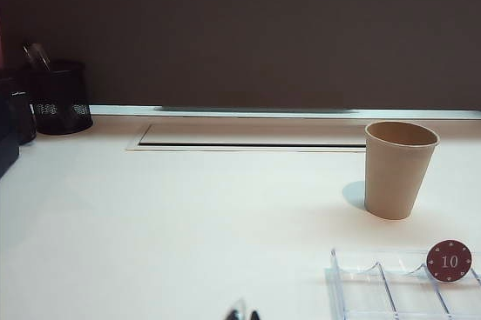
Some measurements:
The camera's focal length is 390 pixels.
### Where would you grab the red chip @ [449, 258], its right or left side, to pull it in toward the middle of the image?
left

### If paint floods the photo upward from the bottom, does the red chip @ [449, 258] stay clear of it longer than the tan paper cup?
no

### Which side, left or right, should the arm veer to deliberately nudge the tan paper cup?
right

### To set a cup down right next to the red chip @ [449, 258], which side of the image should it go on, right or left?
right

